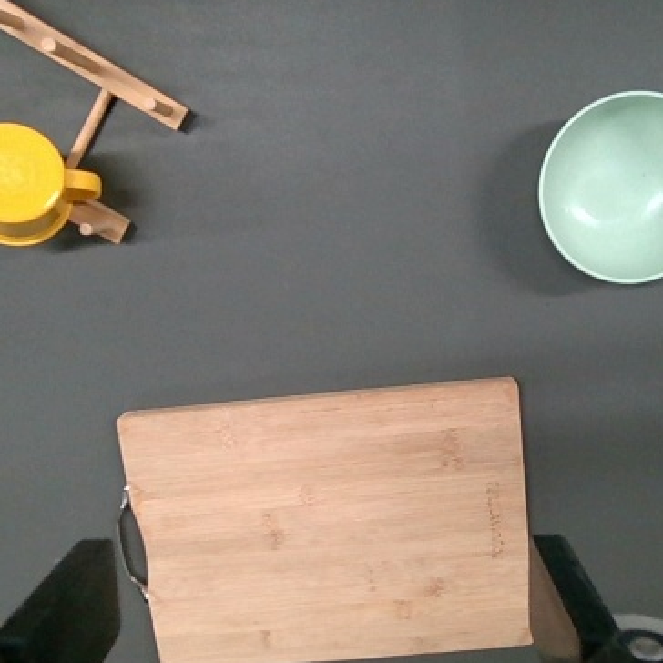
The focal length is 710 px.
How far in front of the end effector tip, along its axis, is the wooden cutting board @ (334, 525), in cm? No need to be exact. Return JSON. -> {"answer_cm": 42}
